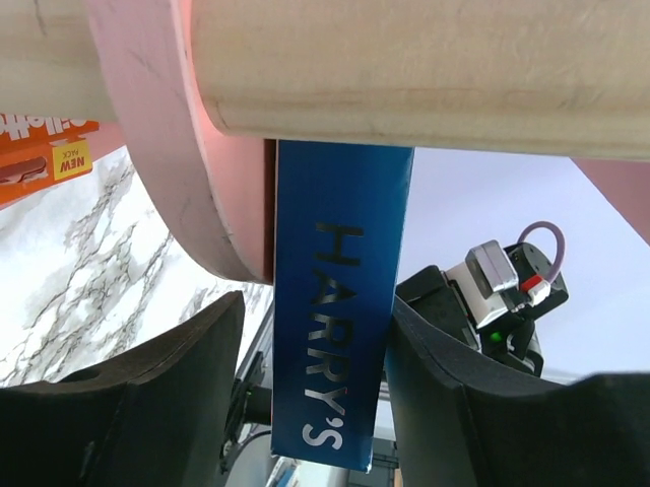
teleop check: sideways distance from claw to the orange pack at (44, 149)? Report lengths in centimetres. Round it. left: 14cm
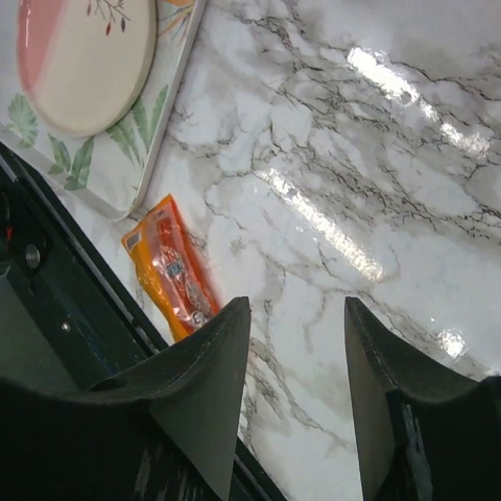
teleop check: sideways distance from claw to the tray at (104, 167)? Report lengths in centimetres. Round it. left: 22cm
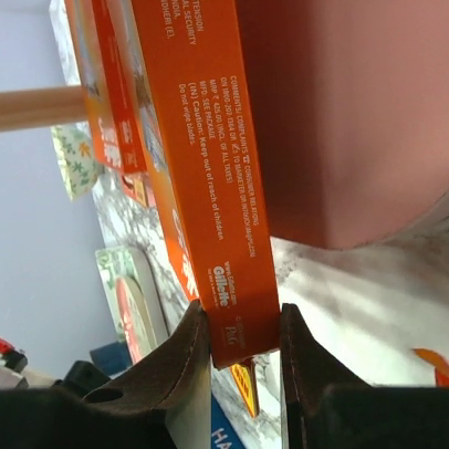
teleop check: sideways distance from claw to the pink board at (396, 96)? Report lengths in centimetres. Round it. right: 4cm
